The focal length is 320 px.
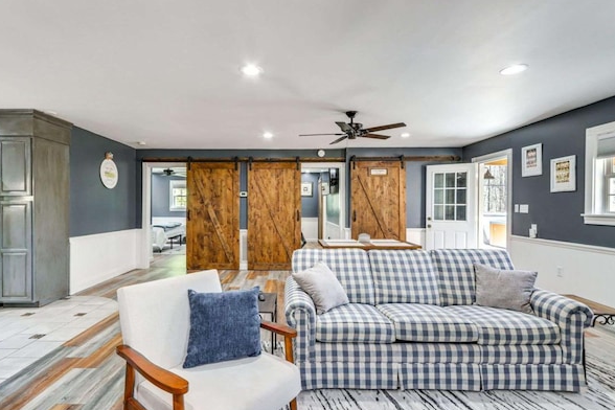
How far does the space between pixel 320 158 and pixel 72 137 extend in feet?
13.0

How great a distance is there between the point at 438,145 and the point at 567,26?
13.6 ft

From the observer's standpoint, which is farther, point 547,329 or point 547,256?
point 547,256

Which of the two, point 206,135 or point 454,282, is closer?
point 454,282

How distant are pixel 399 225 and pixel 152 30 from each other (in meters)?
5.14

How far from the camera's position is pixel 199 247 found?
6.22m

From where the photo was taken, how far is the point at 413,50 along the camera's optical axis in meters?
2.37

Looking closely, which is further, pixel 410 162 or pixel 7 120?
pixel 410 162

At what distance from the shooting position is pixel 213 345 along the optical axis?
163cm

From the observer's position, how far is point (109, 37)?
7.03 feet

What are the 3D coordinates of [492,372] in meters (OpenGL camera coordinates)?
(1.23, -1.12, -2.12)

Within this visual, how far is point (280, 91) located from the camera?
10.4ft

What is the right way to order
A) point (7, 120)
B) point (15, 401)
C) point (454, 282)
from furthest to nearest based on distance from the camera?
point (7, 120) > point (454, 282) > point (15, 401)

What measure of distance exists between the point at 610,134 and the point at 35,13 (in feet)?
16.7

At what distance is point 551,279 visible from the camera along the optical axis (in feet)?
13.4

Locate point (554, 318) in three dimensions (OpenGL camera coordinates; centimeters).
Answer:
(169, -78, -218)

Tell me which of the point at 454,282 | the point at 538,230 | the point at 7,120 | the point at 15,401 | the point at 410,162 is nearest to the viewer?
the point at 15,401

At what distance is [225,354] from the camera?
1.65m

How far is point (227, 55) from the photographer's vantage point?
2.42 metres

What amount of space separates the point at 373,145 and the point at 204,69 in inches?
153

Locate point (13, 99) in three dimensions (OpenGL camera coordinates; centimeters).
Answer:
(-312, 111, -336)

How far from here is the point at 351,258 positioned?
286 centimetres

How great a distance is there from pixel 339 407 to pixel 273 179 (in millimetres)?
4705
